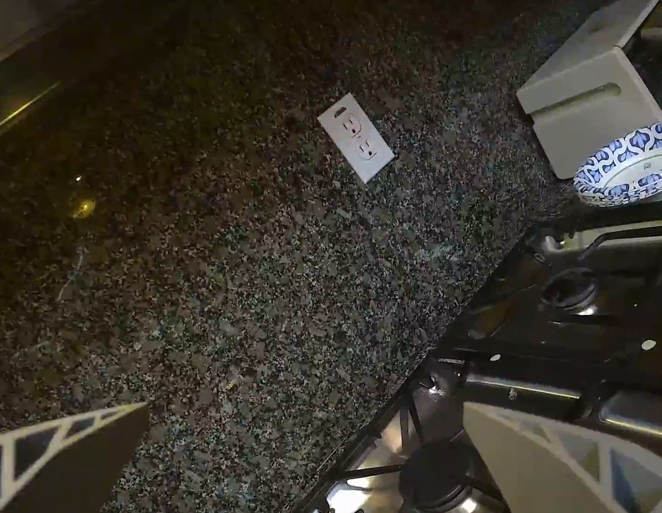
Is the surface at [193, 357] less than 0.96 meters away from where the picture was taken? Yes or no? yes
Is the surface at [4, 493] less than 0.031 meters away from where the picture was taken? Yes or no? no
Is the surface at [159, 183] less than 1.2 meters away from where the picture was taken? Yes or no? yes
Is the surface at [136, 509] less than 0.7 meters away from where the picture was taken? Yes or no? yes
